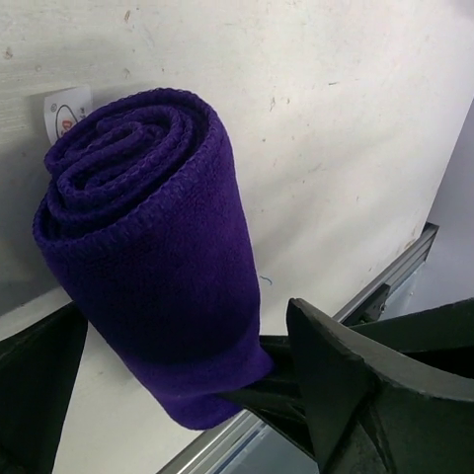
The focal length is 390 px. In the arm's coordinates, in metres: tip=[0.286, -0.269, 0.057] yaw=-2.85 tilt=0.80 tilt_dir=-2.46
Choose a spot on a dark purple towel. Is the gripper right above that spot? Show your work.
Dark purple towel: pixel (141, 234)
Spot straight below the gripper: (187, 303)
Offset right in the picture ≈ -0.029 m
Offset up in the picture ≈ 0.050 m
Picture right, in the arm's axes = (cos(yaw), sin(yaw)) = (cos(-2.85), sin(-2.85)) = (-0.958, -0.287)
Picture up, in the arm's axes = (-sin(yaw), cos(yaw)) = (0.287, -0.958)
Move = offset right × picture right + offset up × picture up = -0.029 × (-0.958, -0.287) + 0.050 × (0.287, -0.958) = (0.042, -0.040) m
Target = tip + move = (0.286, -0.269) + (0.042, -0.040) = (0.328, -0.309) m
Length of the move = √(0.042² + (-0.040)²) = 0.058 m
Lined up (within 0.02 m)? 0.058 ≥ 0.02, so no
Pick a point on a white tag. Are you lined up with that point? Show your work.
White tag: pixel (69, 106)
Spot straight below the gripper: (187, 303)
Offset right in the picture ≈ -0.013 m
Offset up in the picture ≈ 0.068 m
Picture right, in the arm's axes = (cos(yaw), sin(yaw)) = (cos(-2.85), sin(-2.85)) = (-0.958, -0.287)
Picture up, in the arm's axes = (-sin(yaw), cos(yaw)) = (0.287, -0.958)
Move = offset right × picture right + offset up × picture up = -0.013 × (-0.958, -0.287) + 0.068 × (0.287, -0.958) = (0.032, -0.061) m
Target = tip + move = (0.286, -0.269) + (0.032, -0.061) = (0.318, -0.330) m
Length of the move = √(0.032² + (-0.061)²) = 0.069 m
Lined up (within 0.02 m)? 0.069 ≥ 0.02, so no
